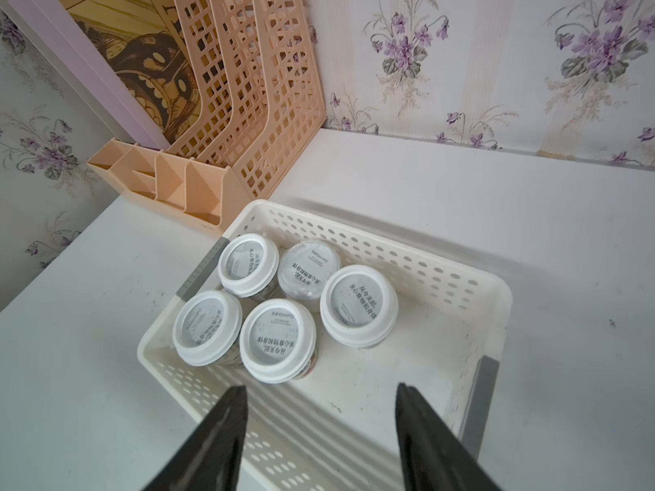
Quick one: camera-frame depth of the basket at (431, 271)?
Close to 27 cm.

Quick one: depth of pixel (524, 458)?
Close to 24 cm.

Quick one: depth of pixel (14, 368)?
Close to 39 cm.

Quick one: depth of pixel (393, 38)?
Close to 42 cm.

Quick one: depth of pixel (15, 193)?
Close to 47 cm.

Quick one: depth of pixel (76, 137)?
Close to 53 cm.

